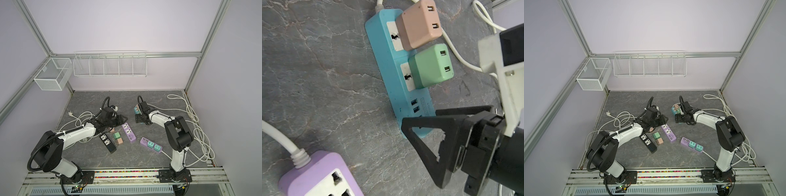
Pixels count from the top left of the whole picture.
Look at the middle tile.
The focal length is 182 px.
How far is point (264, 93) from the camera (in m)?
0.16
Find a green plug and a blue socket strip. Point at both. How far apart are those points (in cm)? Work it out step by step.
Green plug: pixel (430, 66), depth ~ 21.6 cm
Blue socket strip: pixel (383, 49), depth ~ 22.8 cm
Difference in the image plane ~ 6.1 cm
Depth difference = 22.8 - 21.6 = 1.2 cm
Straight-line distance = sqrt(difference in the image plane**2 + depth difference**2) = sqrt(6.1**2 + 1.2**2) = 6.2 cm
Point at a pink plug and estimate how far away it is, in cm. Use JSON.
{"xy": [419, 23], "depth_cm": 20.7}
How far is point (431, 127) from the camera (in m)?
0.18
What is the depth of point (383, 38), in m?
0.22
